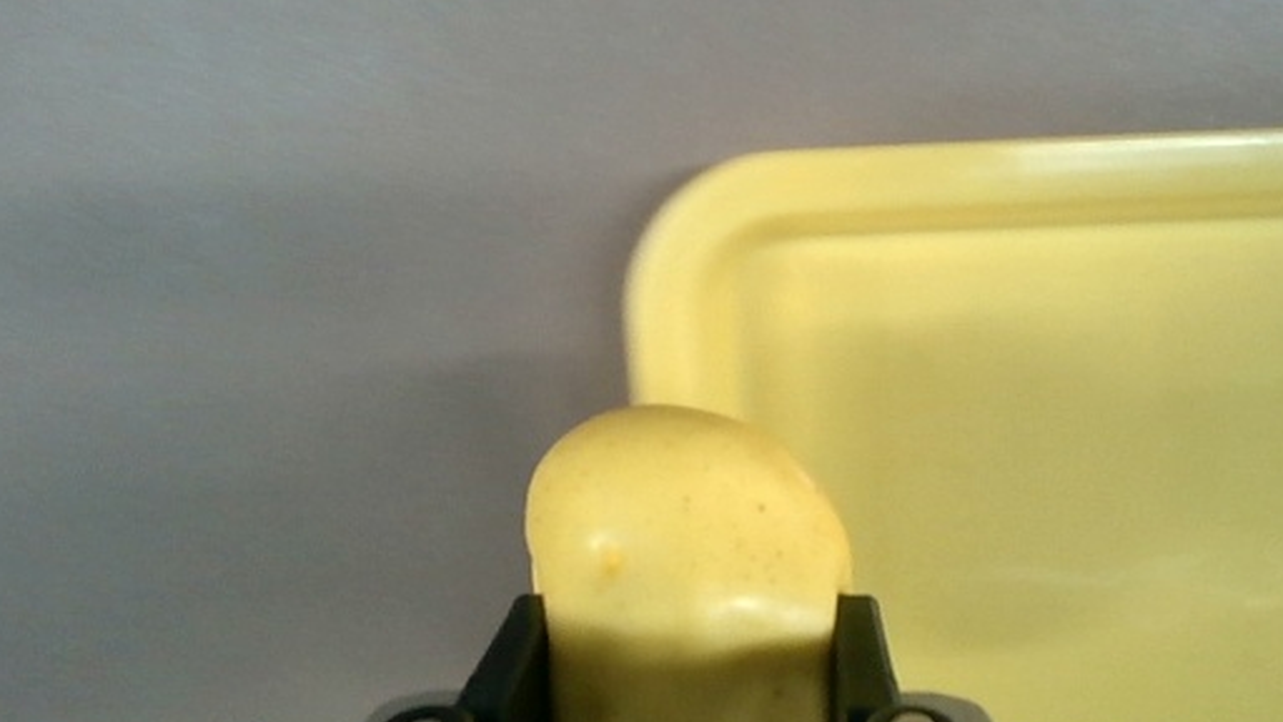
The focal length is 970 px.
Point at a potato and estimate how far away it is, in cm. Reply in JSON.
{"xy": [690, 552], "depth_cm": 13.8}
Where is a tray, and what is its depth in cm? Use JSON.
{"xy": [1168, 419], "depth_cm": 25.9}
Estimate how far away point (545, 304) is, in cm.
25.6
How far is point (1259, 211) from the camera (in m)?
0.248
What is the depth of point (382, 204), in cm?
25.0
